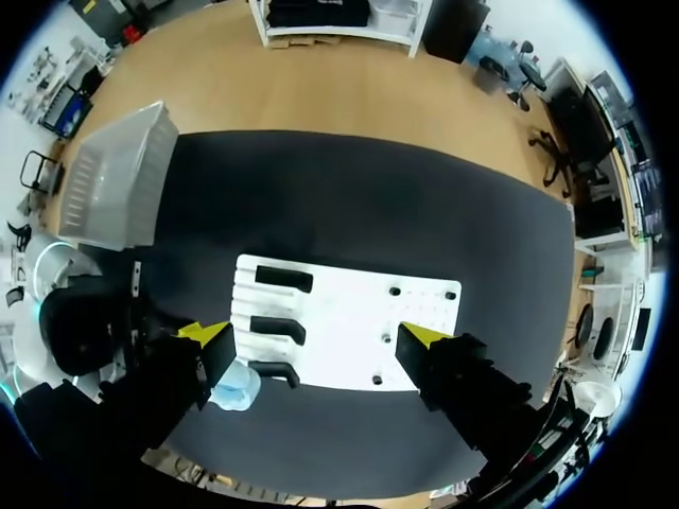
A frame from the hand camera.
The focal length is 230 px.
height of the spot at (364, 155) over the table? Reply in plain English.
It's 0.0 inches up.
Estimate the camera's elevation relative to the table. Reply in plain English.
The camera is at 10.8 inches.
